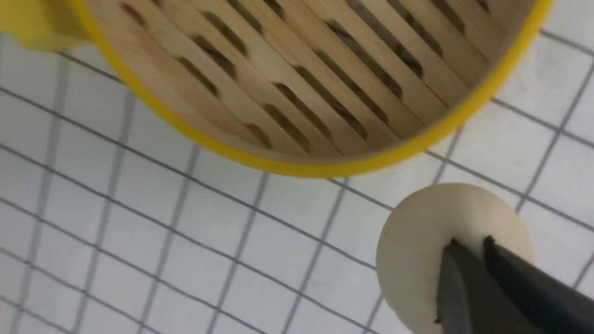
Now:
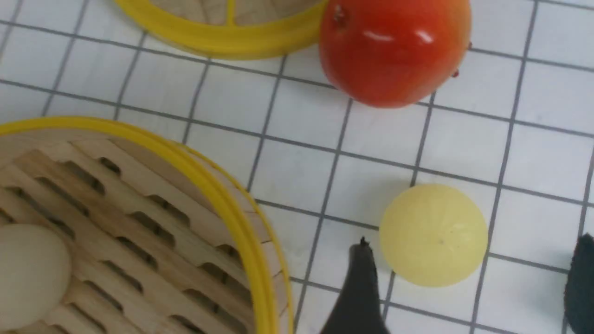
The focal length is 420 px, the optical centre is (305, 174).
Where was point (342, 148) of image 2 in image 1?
out of view
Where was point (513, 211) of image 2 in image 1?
out of view
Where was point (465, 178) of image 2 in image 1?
out of view
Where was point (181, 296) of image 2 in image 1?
out of view
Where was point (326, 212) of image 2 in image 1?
out of view
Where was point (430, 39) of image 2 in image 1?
out of view
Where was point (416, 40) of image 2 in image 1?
out of view
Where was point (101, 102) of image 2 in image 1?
out of view
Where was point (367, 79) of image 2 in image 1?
out of view
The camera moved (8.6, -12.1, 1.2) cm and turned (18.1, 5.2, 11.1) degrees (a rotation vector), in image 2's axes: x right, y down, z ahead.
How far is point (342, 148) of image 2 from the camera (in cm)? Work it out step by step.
Match in image 1: out of view, so can't triangulate
Depth by eye ≈ 26.2 cm
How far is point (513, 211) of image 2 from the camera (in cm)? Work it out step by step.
Match in image 1: out of view, so can't triangulate
Depth by eye ≈ 24.6 cm
